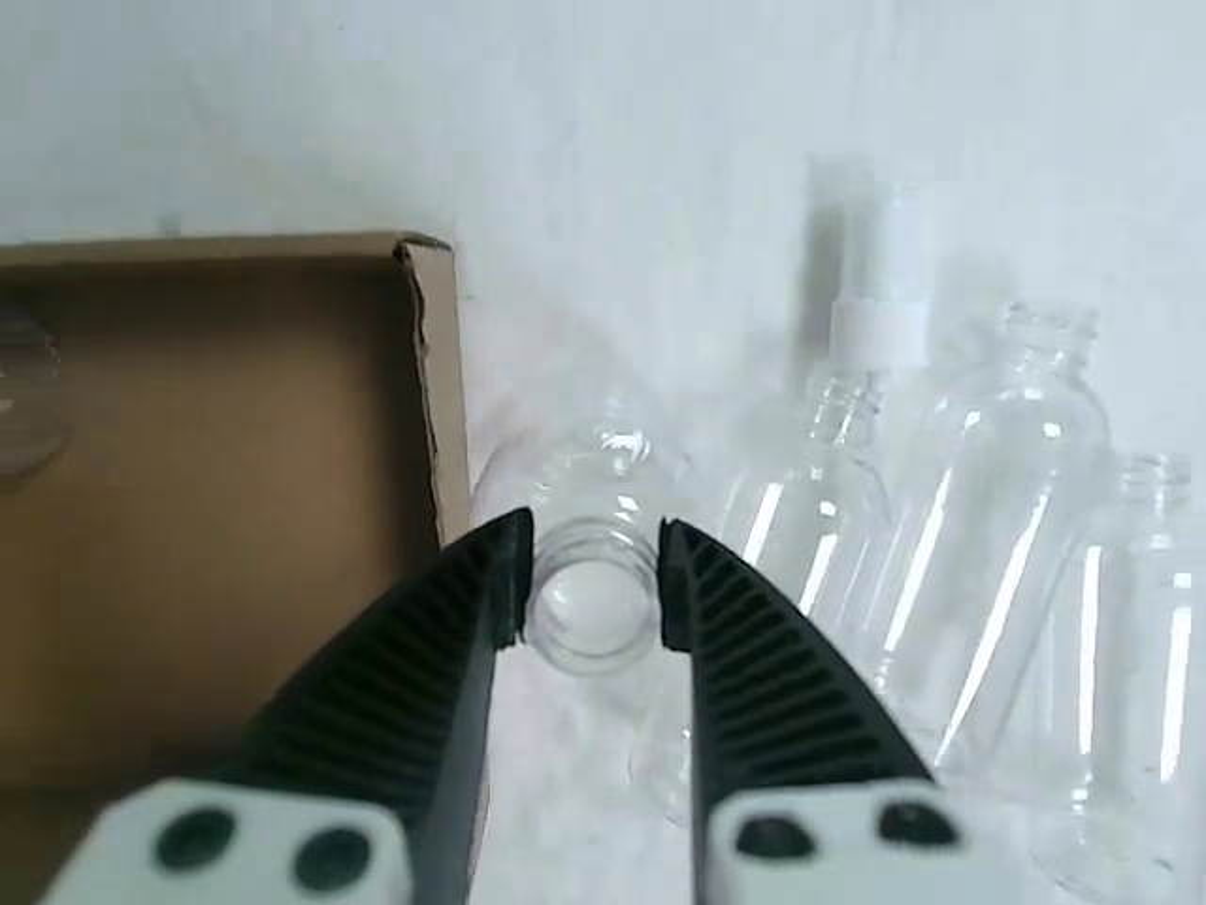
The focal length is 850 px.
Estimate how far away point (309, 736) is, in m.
0.090
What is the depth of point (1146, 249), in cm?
22.2
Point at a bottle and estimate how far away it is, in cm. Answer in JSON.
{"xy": [1003, 476], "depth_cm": 23.5}
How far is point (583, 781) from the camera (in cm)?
24.4
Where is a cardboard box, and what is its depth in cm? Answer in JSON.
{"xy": [257, 470], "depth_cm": 22.7}
